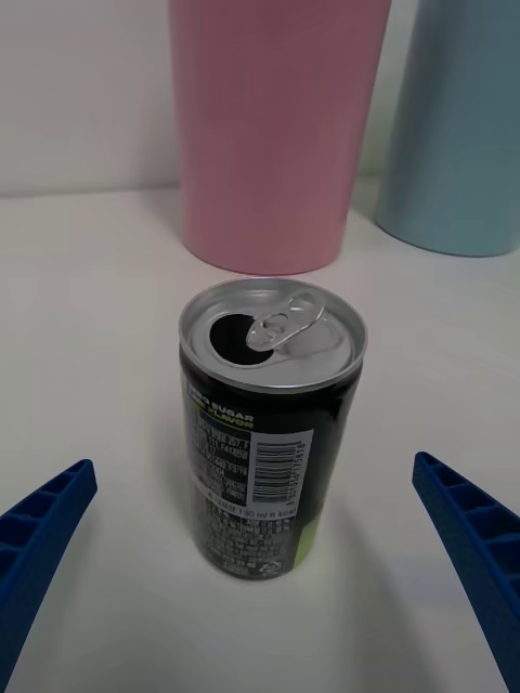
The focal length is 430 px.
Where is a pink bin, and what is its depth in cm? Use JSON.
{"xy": [276, 129], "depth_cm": 28.9}
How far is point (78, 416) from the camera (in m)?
0.22
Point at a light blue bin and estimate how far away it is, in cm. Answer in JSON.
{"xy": [459, 129], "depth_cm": 35.3}
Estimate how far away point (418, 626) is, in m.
0.15
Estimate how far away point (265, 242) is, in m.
0.34
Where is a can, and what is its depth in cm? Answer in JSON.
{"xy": [265, 434], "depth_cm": 10.9}
